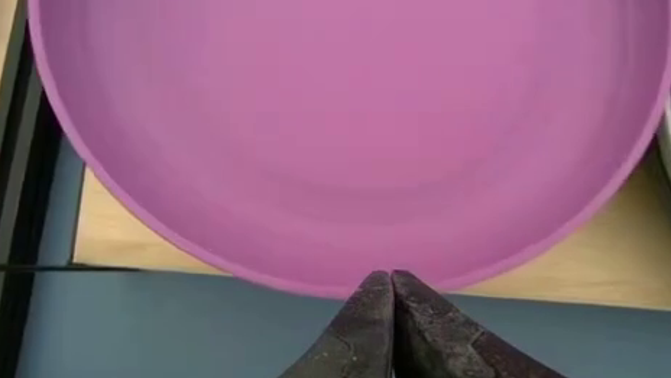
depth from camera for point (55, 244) About 0.218 m.
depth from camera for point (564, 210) About 0.137 m.
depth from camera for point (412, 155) About 0.162 m.
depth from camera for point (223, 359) About 0.209 m.
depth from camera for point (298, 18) About 0.172 m.
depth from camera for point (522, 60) About 0.167 m.
